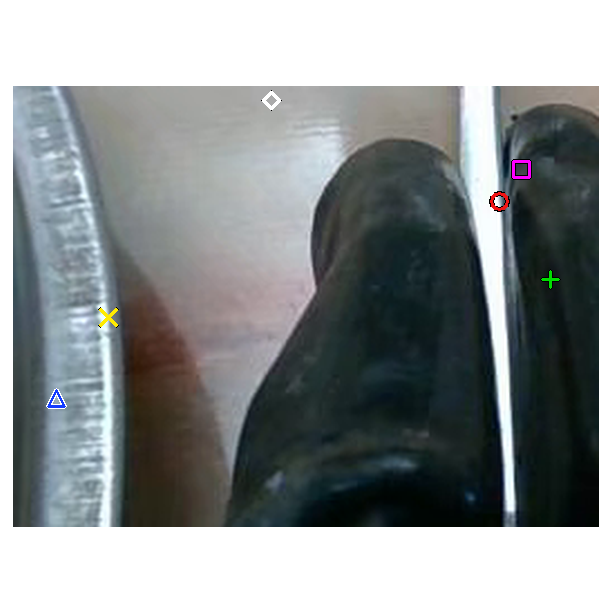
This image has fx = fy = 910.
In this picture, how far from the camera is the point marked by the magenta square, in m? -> about 0.087 meters
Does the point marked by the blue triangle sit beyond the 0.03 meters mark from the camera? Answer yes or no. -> yes
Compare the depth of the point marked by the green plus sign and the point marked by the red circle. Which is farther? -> the point marked by the red circle
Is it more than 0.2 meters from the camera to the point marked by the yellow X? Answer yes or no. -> no
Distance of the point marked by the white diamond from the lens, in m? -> about 0.114 meters
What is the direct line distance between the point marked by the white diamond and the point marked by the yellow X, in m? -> about 0.052 meters
